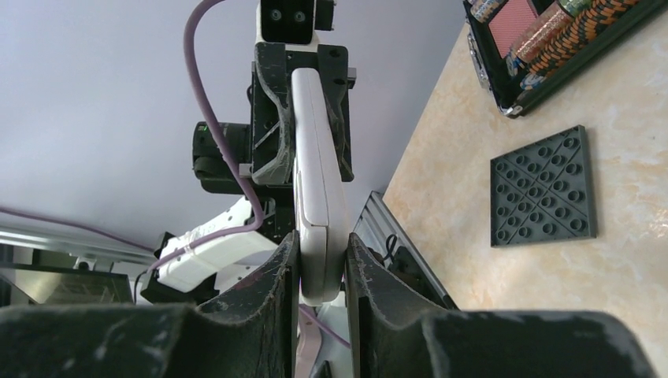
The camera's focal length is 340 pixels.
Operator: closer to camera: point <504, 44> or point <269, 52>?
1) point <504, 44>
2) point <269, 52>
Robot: 2)
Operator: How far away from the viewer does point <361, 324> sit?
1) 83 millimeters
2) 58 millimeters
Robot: 1)
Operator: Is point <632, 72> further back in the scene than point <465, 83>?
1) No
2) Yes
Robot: 1)
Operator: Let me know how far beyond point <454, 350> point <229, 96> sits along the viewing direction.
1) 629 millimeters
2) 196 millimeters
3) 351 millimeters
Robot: 1)
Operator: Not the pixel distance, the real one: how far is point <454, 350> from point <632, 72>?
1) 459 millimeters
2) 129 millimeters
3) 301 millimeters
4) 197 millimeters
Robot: 1)
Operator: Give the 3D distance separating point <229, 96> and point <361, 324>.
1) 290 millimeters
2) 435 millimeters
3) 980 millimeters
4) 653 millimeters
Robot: 4)
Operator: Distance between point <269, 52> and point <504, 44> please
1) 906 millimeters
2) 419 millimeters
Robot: 2)
